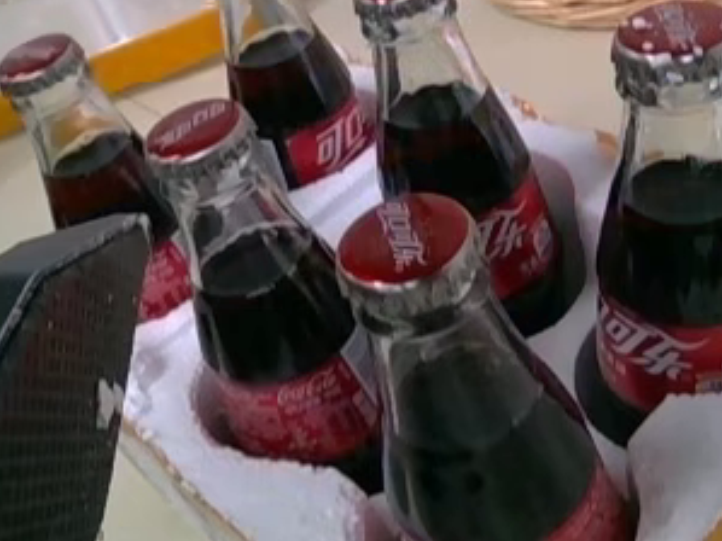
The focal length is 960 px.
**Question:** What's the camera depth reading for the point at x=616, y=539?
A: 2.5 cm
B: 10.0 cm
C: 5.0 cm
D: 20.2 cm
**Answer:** D: 20.2 cm

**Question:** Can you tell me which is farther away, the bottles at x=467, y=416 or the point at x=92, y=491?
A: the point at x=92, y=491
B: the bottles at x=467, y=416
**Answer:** B: the bottles at x=467, y=416

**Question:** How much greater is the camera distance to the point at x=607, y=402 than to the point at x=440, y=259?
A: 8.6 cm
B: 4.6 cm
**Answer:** A: 8.6 cm

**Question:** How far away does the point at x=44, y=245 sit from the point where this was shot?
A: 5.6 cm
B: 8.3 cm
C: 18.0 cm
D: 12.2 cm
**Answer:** B: 8.3 cm

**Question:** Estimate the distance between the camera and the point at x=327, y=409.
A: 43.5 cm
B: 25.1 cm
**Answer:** B: 25.1 cm

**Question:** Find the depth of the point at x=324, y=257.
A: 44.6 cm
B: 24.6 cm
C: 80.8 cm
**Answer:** B: 24.6 cm

